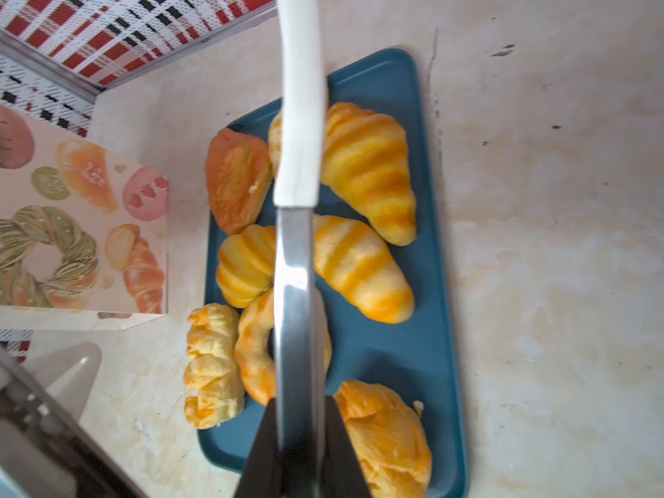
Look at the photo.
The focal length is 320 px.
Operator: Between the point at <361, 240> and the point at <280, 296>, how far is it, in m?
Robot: Around 0.211 metres.
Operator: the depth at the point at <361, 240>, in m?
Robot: Its depth is about 0.271 metres.
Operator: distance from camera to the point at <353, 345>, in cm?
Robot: I'd estimate 29.6 centimetres.
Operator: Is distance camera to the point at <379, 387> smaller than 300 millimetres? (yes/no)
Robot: Yes.
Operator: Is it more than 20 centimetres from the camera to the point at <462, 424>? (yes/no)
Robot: Yes.
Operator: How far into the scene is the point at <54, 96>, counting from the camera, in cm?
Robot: It's roughly 65.6 centimetres from the lens.
